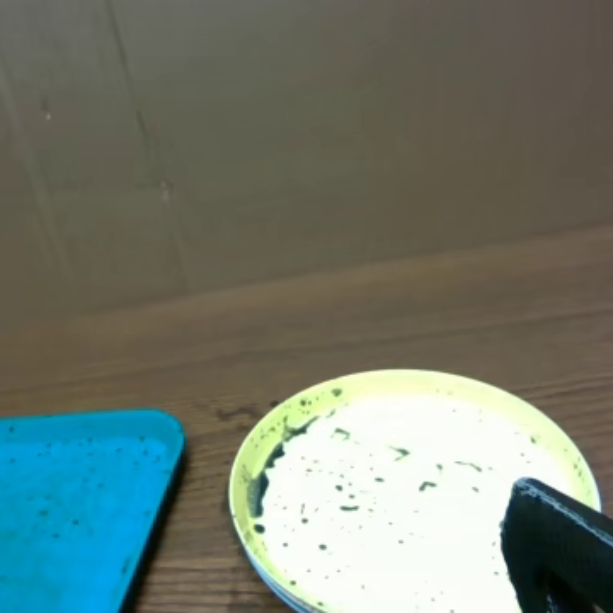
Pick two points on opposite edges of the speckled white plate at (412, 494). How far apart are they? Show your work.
Real size ≈ 18.7 cm
Opposite edges: (229, 491), (598, 491)
Size in the image = 598 − 229 = 369 px
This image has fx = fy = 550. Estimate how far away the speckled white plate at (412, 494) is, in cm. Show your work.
Distance = focal length × real size ÷ size in the image = 550 × 18.7 ÷ 369 = 27.9 cm
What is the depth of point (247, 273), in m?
0.618
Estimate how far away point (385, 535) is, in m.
0.282
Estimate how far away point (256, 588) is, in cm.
28.6
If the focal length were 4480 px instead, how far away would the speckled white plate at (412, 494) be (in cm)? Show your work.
Distance = focal length × real size ÷ size in the image = 4480 × 18.7 ÷ 369 = 227.0 cm
